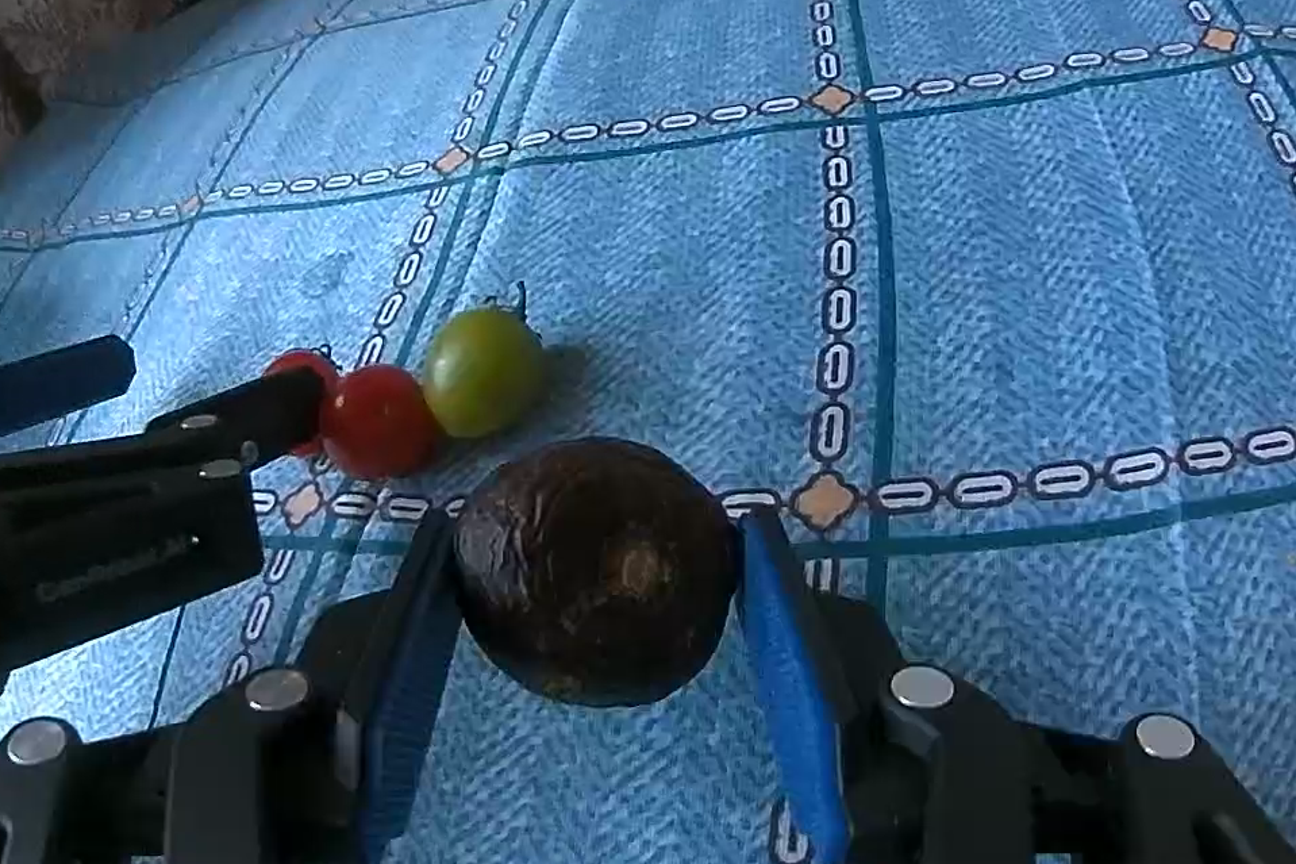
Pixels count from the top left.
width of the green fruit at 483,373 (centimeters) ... 2.8
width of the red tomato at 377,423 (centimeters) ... 2.5
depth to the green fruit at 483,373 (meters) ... 0.182
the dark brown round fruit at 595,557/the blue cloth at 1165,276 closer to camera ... dark brown round fruit
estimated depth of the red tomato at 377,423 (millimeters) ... 181
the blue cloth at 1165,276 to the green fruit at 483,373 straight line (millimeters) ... 156
